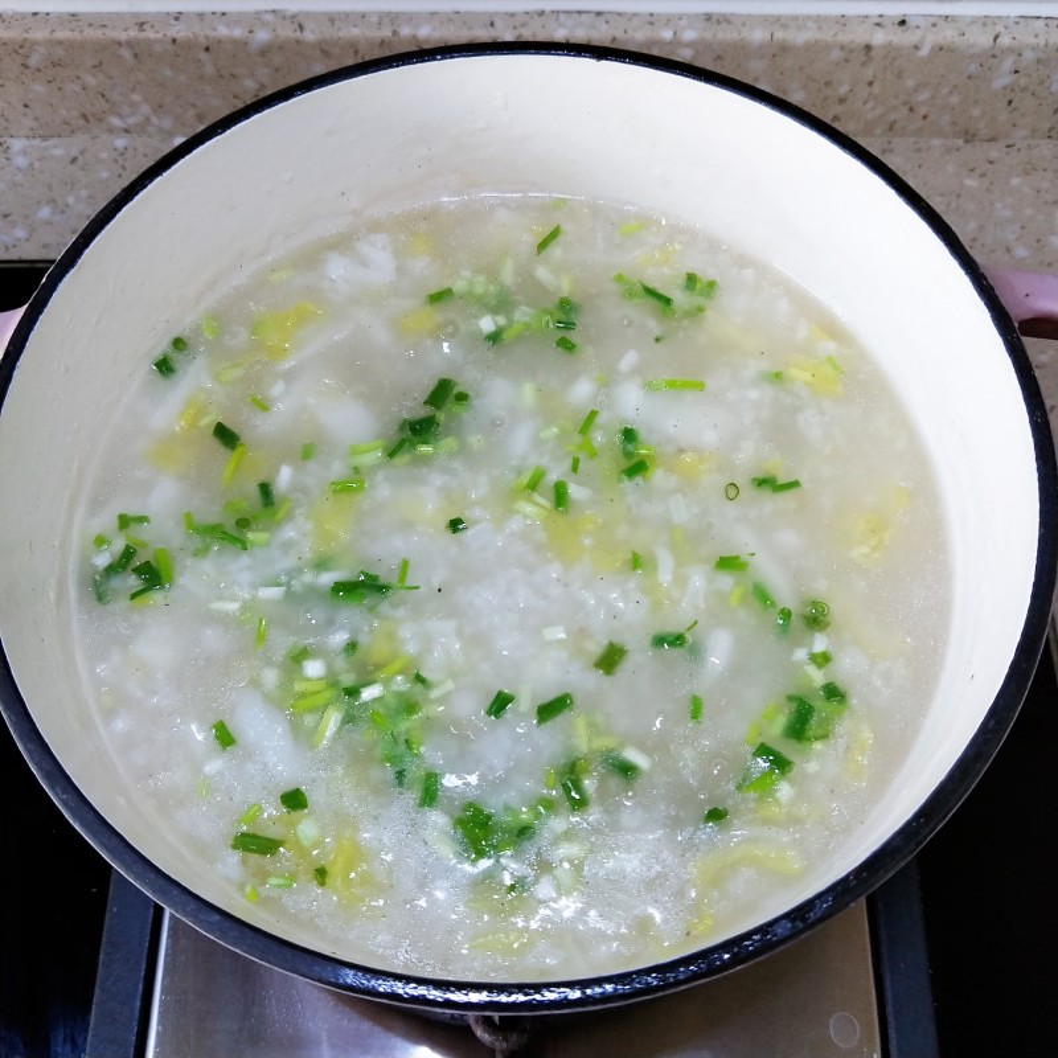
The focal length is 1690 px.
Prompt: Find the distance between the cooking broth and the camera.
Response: 42.9 centimeters or so.

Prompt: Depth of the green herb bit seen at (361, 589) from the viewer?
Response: Depth: 42.8 centimeters.

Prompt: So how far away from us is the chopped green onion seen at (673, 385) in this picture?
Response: I'd say 45.8 centimeters.

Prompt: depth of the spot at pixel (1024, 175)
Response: I'd estimate 53.6 centimeters.

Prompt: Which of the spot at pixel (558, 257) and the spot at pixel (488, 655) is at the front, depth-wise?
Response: It's the spot at pixel (488, 655).

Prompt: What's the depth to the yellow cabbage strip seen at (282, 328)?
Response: The camera is 47.0 centimeters from the yellow cabbage strip seen at (282, 328).

